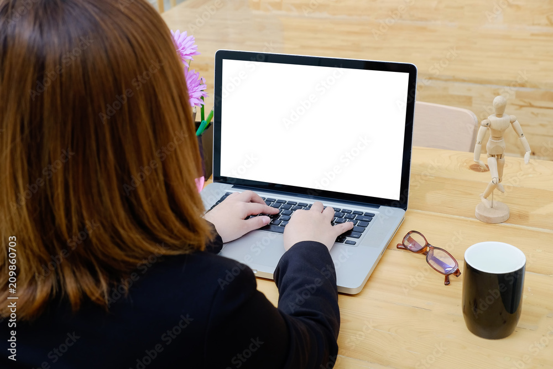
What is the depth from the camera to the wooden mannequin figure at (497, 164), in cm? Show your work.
Edges: (505, 98), (479, 220)
Actual span across the view ~ 22.3 cm
Span in pixels = sqrt((505 - 479)**2 + (220 - 98)**2) = 125 px
Focal length ~ 530 px
Distance = focal length * actual span / span in pixels = 530 * 22.3 / 125 = 94.6 cm
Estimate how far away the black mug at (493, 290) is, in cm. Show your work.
Edges: (496, 241), (490, 339)
Actual span across the view ~ 12.9 cm
Span in pixels = sqrt((496 - 490)**2 + (339 - 241)**2) = 98 px
Distance = focal length * actual span / span in pixels = 530 * 12.9 / 98 = 69.8 cm
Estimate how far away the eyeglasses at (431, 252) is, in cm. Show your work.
Edges: (404, 235), (457, 276)
Actual span across the view ~ 11.1 cm
Span in pixels = sqrt((457 - 404)**2 + (276 - 235)**2) = 67 px
Distance = focal length * actual span / span in pixels = 530 * 11.1 / 67 = 87.8 cm
